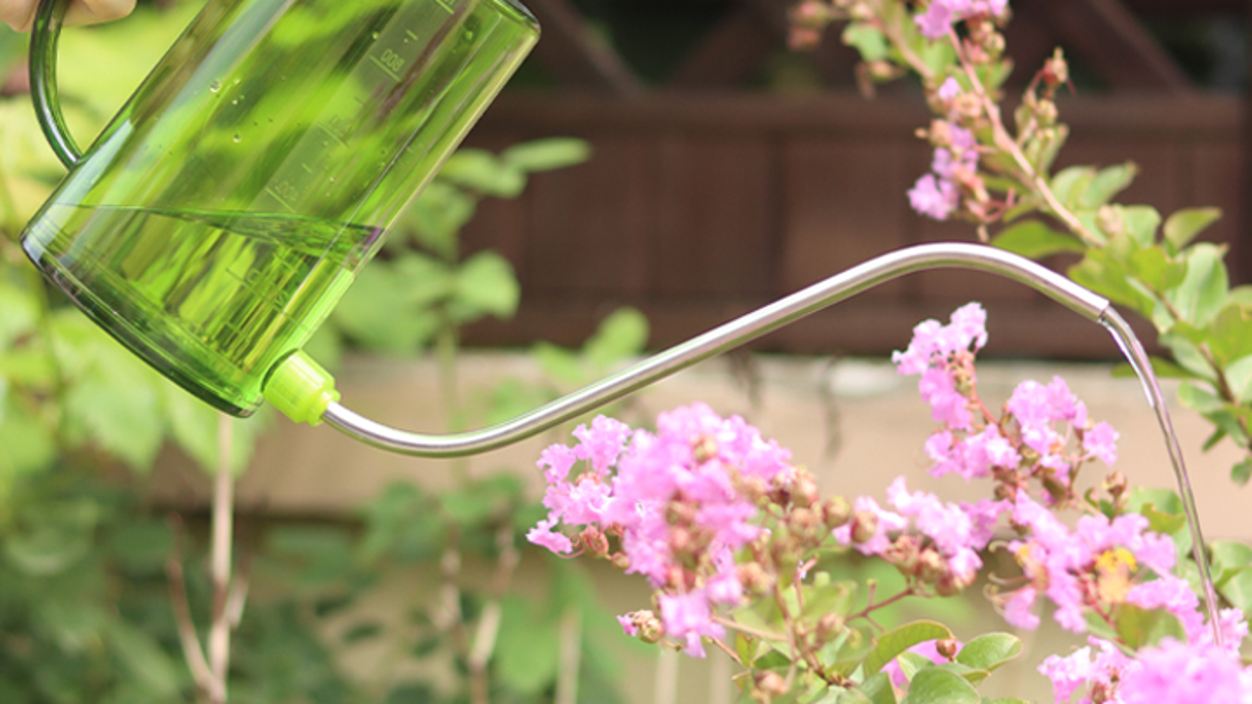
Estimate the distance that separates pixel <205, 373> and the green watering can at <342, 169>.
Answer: 83mm
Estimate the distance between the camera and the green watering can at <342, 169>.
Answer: Estimated at 665mm.
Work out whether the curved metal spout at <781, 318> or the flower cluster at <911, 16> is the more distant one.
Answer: The flower cluster, by depth.
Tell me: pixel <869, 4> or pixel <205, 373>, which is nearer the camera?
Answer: Pixel <205, 373> is nearer.
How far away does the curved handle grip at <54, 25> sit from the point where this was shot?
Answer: Roughly 734mm from the viewpoint.
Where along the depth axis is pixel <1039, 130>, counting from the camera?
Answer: I'd say 773mm.
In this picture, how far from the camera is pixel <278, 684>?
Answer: Somewhere near 1208mm.
